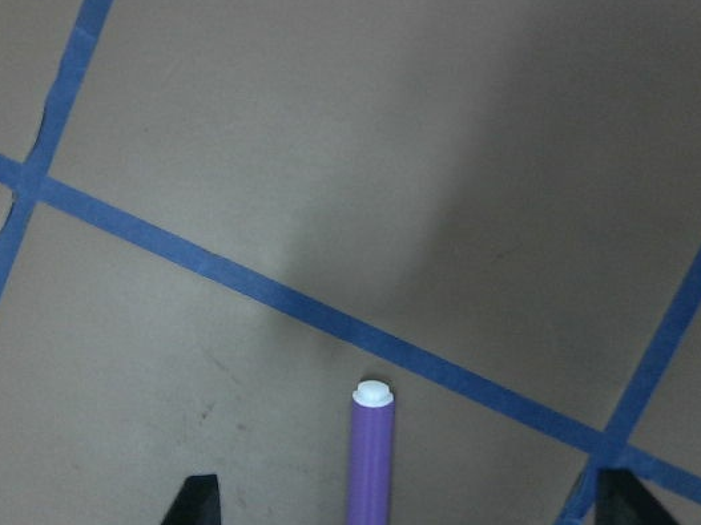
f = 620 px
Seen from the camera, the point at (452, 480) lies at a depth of 9.5 inches.
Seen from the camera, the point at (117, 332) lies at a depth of 9.4 inches.
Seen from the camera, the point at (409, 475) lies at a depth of 9.6 inches.
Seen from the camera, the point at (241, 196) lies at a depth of 9.0 inches.
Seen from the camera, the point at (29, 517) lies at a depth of 10.0 inches.
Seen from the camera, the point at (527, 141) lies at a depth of 8.7 inches.
